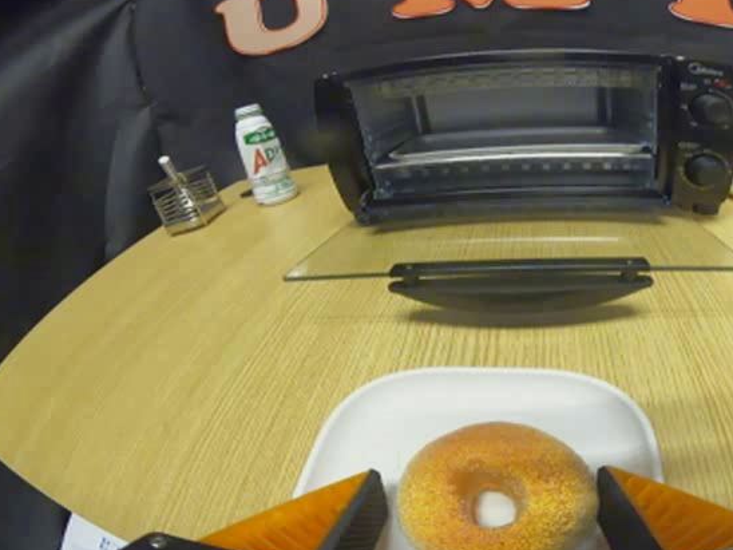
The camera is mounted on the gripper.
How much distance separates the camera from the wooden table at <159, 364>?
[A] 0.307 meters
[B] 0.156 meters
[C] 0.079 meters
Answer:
A
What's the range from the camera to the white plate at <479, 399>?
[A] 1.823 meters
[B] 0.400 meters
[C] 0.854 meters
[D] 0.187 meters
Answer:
D
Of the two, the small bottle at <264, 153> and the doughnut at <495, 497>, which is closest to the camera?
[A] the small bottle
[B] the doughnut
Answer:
B
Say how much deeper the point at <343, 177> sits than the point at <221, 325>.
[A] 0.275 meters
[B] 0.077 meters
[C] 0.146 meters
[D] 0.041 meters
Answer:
B
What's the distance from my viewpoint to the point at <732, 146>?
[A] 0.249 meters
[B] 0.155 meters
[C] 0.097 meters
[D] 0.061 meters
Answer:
A
